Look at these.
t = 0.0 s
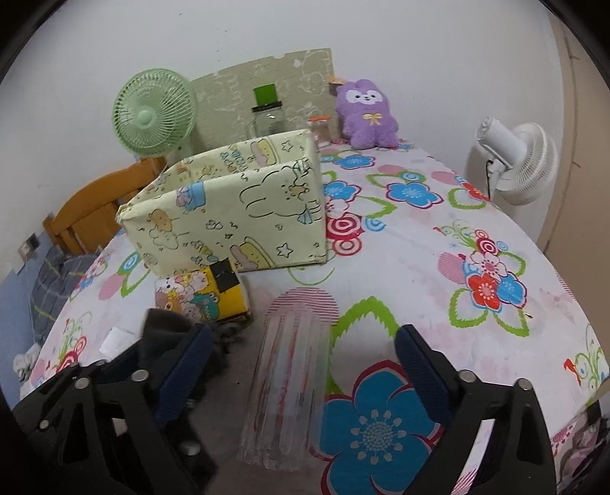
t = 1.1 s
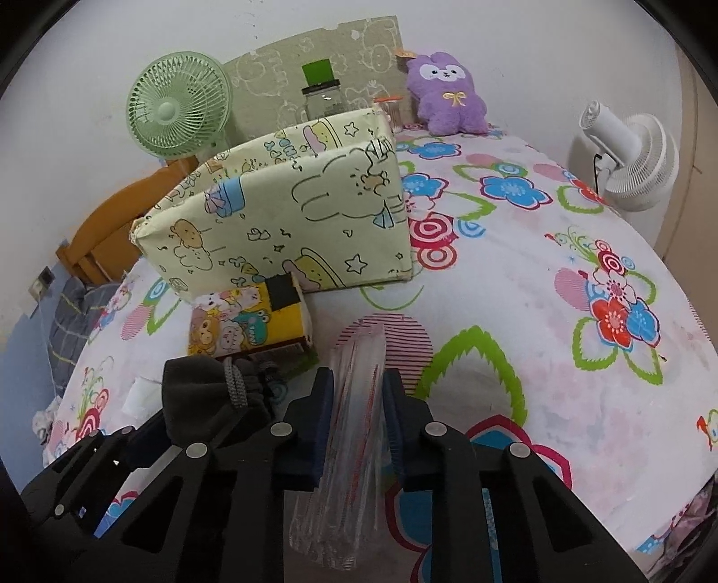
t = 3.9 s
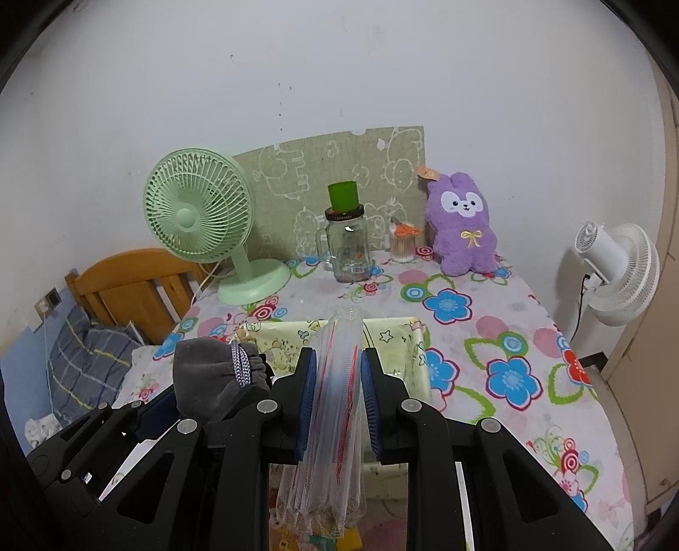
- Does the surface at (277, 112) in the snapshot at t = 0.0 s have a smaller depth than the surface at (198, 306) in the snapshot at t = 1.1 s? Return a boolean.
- False
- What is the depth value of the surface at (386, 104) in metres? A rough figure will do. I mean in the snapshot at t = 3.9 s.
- 0.44 metres
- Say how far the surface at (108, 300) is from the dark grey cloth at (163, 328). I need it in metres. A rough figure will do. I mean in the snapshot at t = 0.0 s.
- 0.21 metres
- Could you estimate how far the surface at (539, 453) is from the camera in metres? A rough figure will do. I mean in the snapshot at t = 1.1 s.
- 0.09 metres
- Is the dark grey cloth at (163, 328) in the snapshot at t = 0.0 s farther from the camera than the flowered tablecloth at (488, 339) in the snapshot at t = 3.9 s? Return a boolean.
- False
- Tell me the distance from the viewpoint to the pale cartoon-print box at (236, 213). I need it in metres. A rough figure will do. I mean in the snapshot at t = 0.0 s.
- 0.18 metres
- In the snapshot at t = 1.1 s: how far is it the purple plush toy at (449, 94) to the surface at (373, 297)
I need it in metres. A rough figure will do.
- 0.45 metres
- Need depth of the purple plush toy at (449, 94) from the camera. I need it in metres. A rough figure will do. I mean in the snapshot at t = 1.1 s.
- 0.37 metres
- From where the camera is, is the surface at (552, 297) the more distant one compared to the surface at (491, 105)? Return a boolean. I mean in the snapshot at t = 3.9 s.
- True
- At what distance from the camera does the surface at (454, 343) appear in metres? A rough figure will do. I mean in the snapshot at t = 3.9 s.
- 0.33 metres
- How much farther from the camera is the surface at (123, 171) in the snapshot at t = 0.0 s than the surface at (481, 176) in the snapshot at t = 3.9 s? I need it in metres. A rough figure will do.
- 0.09 metres
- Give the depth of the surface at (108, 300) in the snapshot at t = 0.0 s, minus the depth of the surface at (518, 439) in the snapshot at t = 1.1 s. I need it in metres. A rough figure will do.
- 0.13 metres
